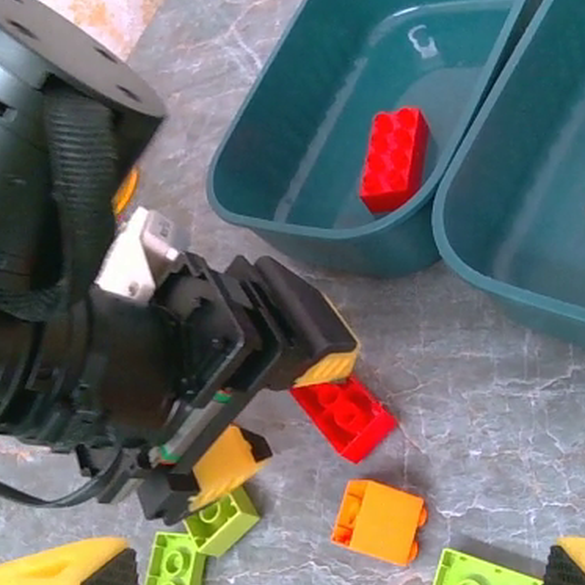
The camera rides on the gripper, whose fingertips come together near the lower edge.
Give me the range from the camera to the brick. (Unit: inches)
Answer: 14.7 inches
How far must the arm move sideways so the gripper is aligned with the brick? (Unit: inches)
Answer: Right by 1.3 inches
